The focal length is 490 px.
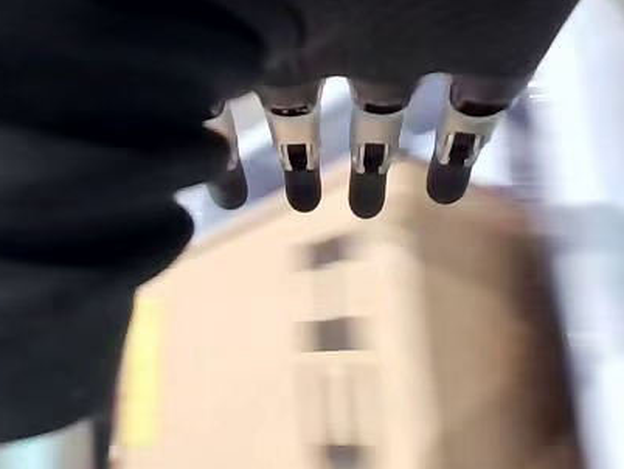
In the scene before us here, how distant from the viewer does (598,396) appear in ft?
0.611

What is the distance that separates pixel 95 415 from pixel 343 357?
0.130m

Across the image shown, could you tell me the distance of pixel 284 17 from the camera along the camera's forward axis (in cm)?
6.8

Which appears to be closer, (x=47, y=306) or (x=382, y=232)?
(x=47, y=306)

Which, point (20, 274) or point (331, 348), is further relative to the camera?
point (331, 348)

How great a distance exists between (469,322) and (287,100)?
12.1 cm

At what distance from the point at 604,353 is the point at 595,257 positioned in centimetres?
3.7

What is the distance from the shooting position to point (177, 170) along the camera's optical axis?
0.066 metres

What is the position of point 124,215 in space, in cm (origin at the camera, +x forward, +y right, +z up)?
(6.5, -2.5, 0.3)

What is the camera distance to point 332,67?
0.321 ft

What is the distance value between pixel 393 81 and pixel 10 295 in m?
0.081

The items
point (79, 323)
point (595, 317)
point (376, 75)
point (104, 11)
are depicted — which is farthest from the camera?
point (595, 317)

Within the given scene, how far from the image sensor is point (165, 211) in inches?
2.77

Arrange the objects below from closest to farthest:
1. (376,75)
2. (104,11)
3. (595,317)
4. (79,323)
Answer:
(104,11)
(79,323)
(376,75)
(595,317)

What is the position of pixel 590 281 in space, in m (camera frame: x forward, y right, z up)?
(0.184, 0.104, -0.018)

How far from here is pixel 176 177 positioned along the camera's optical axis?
0.220ft

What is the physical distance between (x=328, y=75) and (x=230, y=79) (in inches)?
1.74

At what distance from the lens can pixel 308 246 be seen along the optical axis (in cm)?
22.3

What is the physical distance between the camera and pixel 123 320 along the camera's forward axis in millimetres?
79

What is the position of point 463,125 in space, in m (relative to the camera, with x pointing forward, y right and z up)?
(0.129, 0.039, 0.028)

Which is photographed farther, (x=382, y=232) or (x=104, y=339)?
(x=382, y=232)

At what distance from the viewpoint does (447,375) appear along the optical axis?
18.4 centimetres

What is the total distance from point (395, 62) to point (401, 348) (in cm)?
11.9
